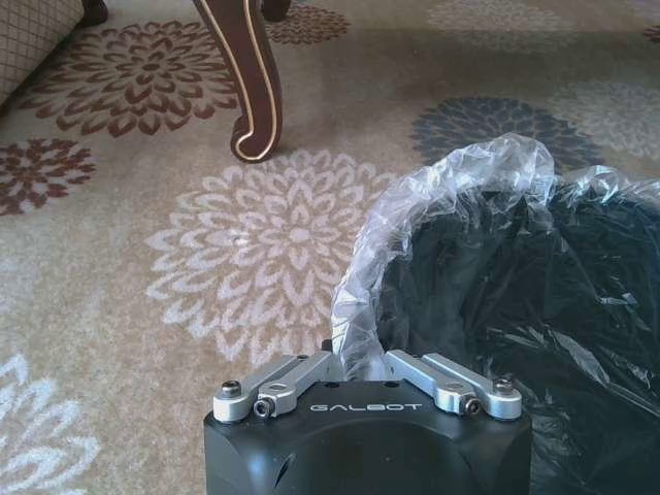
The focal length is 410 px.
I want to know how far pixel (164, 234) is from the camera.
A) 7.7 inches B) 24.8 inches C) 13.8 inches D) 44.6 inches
B
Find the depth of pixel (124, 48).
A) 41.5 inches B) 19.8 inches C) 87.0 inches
A
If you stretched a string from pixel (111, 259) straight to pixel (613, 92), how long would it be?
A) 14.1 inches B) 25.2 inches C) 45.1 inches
C
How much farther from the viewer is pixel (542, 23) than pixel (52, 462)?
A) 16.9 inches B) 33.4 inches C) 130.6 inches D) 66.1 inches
B
